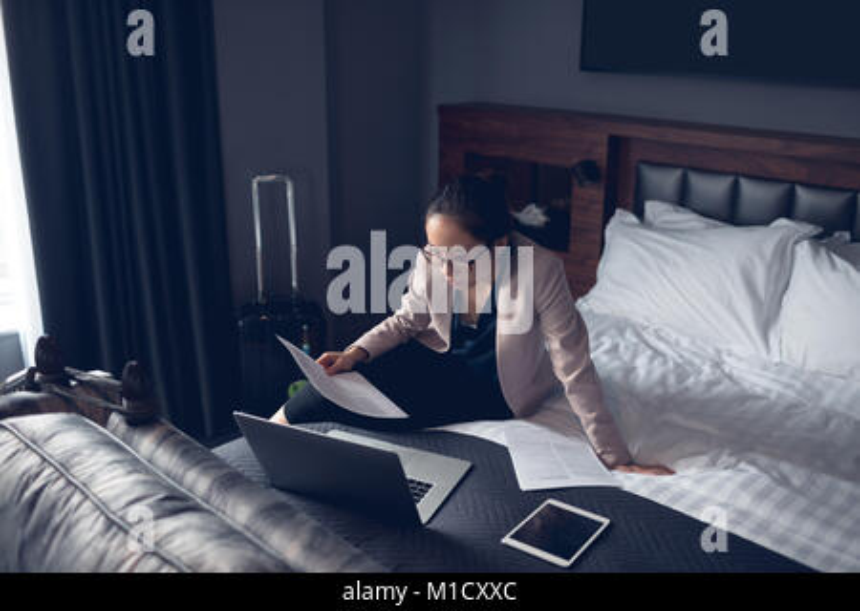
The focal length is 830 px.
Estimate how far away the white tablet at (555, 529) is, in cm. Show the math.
Edges: (501, 542), (609, 520)
Real span ≈ 20.6 cm
Span in the image = √((609 − 501)² + (542 − 520)²) = 110 px
Depth = focal length × real span / span in the image = 830 × 20.6 / 110 = 155.4 cm
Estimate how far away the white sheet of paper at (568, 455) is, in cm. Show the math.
Edges: (518, 485), (618, 481)
Real span ≈ 22.1 cm
Span in the image = √((618 − 518)² + (485 − 481)²) = 100 px
Depth = focal length × real span / span in the image = 830 × 22.1 / 100 = 183.4 cm
